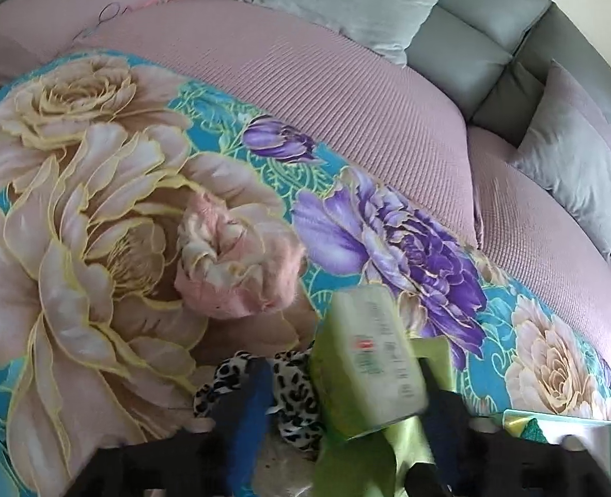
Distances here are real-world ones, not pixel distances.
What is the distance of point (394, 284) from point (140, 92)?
0.31 meters

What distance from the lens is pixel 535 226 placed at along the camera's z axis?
450 mm

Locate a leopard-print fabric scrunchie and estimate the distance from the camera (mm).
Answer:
[288,394], 134 mm

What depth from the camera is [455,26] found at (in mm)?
628

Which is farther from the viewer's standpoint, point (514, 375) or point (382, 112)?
point (382, 112)

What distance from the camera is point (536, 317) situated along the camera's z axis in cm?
30.5

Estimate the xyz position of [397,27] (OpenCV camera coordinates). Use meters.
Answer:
(0.185, -0.502, 0.561)

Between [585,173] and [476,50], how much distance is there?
0.43 meters

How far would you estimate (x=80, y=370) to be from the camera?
5.36 inches

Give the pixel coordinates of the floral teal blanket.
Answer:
(56, 239)

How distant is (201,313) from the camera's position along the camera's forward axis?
180mm

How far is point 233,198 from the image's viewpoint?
23.7 centimetres

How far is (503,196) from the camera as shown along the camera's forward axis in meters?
0.48

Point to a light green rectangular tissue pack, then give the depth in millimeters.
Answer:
[374, 360], 93 millimeters

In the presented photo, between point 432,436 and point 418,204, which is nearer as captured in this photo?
point 432,436

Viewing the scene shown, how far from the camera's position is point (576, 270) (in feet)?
1.43

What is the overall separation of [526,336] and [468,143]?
0.54 metres

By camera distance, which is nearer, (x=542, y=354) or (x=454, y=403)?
(x=454, y=403)

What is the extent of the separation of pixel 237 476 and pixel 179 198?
19.4cm

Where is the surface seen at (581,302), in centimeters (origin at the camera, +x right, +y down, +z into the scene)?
(47.9, 8.0, 39.4)
